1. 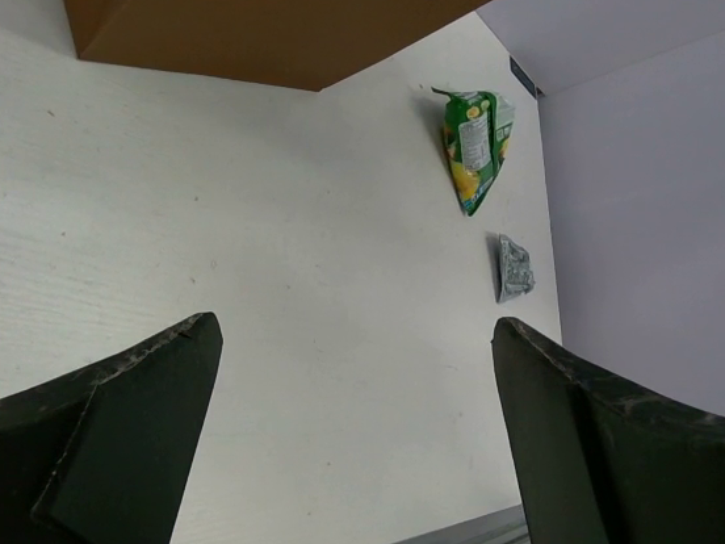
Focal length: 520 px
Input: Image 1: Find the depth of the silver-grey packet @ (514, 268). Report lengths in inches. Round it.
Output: ~27in
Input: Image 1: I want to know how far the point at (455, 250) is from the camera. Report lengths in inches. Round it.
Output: ~24in
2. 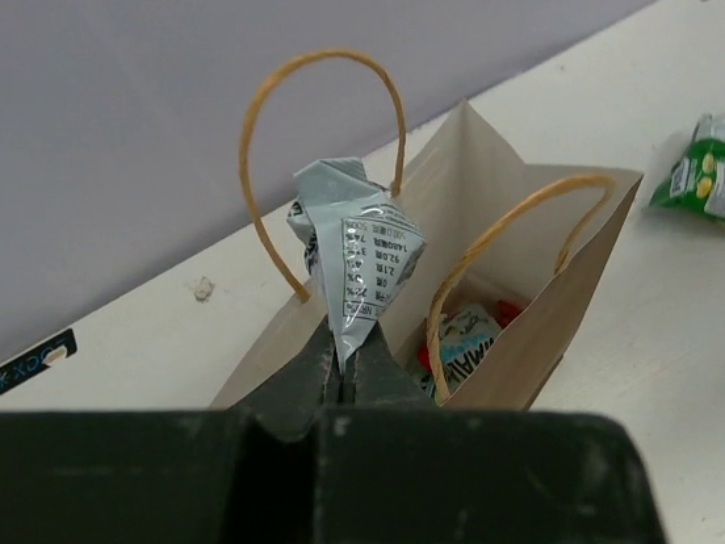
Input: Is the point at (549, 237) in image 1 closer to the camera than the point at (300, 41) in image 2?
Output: no
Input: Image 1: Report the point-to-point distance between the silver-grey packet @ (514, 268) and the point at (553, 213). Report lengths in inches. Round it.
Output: ~12in
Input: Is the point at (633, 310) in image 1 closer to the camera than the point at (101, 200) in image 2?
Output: no
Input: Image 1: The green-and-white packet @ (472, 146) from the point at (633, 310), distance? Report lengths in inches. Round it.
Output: ~17in
